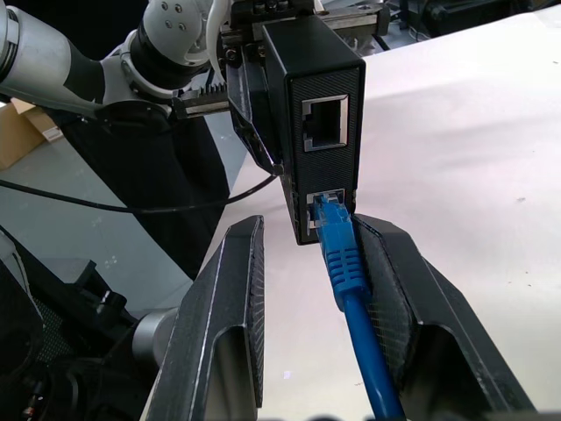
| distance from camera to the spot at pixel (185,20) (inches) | 9.3 |
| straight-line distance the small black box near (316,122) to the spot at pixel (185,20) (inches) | 7.5 |
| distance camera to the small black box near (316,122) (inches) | 3.8 |
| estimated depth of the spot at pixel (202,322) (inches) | 2.4 |
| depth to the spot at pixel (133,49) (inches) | 10.8 |
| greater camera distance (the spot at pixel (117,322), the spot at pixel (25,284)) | spot at pixel (117,322) |
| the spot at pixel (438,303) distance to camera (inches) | 2.4 |
